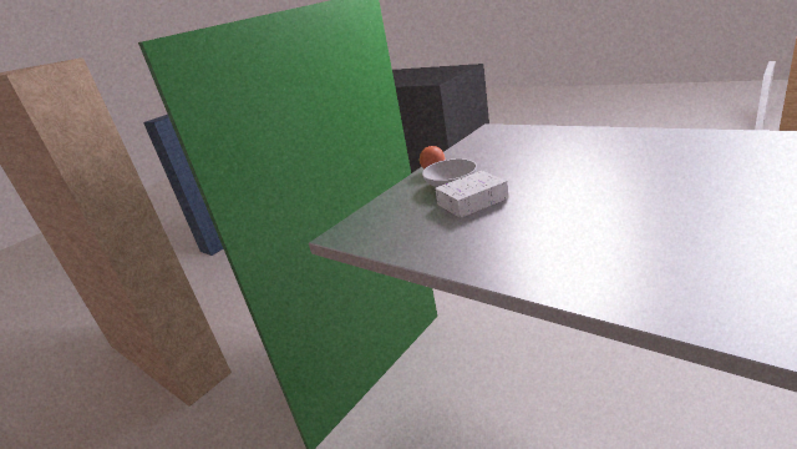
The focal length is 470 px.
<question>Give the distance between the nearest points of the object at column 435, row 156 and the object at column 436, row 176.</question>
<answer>1.8 centimeters</answer>
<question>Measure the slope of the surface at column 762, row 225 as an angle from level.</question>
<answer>0 deg</answer>
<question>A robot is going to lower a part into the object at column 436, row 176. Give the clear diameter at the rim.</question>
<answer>12.5 centimeters</answer>
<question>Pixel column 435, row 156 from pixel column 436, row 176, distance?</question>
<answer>6.0 centimeters</answer>
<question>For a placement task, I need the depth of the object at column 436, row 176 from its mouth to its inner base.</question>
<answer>3.8 centimeters</answer>
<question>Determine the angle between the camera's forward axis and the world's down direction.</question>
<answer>63 deg</answer>
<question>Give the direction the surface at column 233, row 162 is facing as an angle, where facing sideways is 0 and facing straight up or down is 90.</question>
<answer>0 deg</answer>
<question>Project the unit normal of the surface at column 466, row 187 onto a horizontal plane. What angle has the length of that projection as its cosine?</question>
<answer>90 deg</answer>
